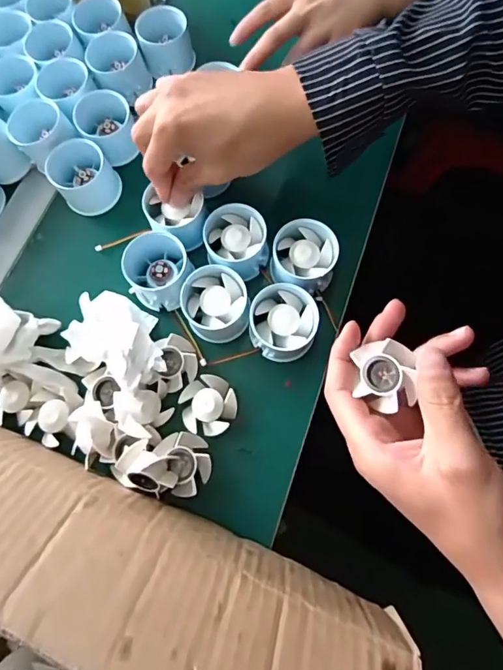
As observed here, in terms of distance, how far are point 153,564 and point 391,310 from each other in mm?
213

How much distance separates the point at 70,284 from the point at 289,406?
22.0cm

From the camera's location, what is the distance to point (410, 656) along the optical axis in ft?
0.983

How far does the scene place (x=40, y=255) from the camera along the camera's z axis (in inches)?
16.48

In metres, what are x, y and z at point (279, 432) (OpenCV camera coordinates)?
(0.021, 0.071, 0.385)

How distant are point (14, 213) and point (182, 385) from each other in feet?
0.797

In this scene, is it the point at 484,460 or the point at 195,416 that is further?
the point at 195,416

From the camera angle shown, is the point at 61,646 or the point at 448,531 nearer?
the point at 61,646

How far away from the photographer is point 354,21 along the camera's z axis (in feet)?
1.115

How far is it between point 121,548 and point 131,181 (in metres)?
0.311

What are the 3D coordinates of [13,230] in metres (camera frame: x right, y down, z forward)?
(-0.233, -0.104, 0.421)

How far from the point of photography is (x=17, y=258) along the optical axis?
0.413m

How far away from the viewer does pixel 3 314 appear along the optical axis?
356 millimetres

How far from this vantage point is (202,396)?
0.371 metres

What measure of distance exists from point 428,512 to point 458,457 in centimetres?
3.9

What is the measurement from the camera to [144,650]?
0.261 metres

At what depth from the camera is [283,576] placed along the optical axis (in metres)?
0.326

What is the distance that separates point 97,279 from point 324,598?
291 mm

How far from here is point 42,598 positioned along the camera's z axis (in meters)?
0.263

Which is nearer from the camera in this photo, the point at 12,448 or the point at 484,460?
the point at 484,460

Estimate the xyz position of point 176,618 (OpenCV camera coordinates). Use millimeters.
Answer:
(-41, 144, 276)

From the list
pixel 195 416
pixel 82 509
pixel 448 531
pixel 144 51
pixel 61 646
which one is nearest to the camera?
pixel 61 646

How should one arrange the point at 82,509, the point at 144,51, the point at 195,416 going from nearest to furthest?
1. the point at 82,509
2. the point at 195,416
3. the point at 144,51
